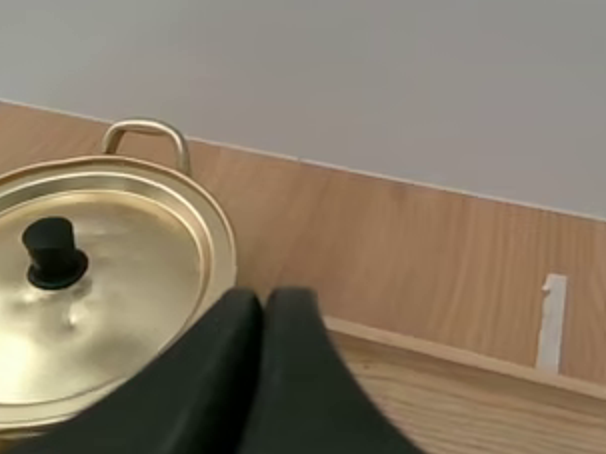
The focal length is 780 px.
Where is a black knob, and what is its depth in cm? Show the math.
Pixel: (59, 261)
Opposite edges: (49, 216), (61, 289)
Size in pixels = sqrt((61 - 49)^2 + (289 - 216)^2) = 74 px
Physical size ≈ 3.4 cm
Distance from the camera = focal length * physical size / size in pixels = 780 * 3.4 / 74 = 35.8 cm
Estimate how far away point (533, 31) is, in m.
0.45
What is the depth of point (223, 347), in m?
0.09
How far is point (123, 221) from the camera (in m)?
0.40
